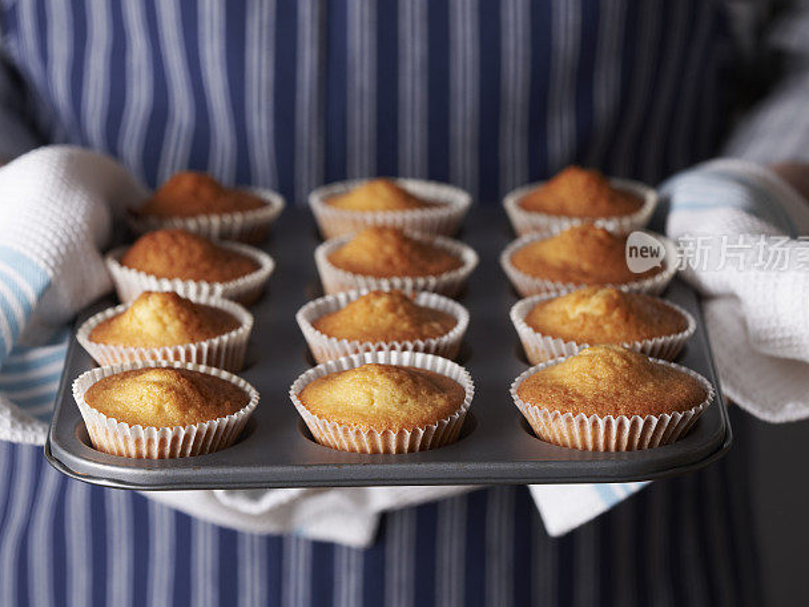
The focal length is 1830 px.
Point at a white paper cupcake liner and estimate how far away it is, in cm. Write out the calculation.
Pixel: (607, 423)
Endpoints: (522, 413), (695, 421)
Size in the image = √((695 − 522)² + (421 − 413)²) = 173 px
Actual size ≈ 6.5 cm
Distance from the camera = focal length × actual size / size in the image = 1830 × 6.5 / 173 = 68.8 cm
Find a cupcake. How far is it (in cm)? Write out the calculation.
Pixel: (610, 400)
Endpoints: (511, 397), (711, 400)
Size in the image = √((711 − 511)² + (400 − 397)²) = 200 px
Actual size ≈ 7.6 cm
Distance from the camera = focal length × actual size / size in the image = 1830 × 7.6 / 200 = 69.5 cm
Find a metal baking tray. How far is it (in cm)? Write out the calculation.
Pixel: (450, 463)
Endpoints: (56, 410), (716, 389)
Size in the image = √((716 − 56)² + (410 − 389)²) = 660 px
Actual size ≈ 24.8 cm
Distance from the camera = focal length × actual size / size in the image = 1830 × 24.8 / 660 = 68.8 cm
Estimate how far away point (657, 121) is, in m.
0.986
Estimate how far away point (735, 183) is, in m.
0.835
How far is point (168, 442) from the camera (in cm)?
68.0
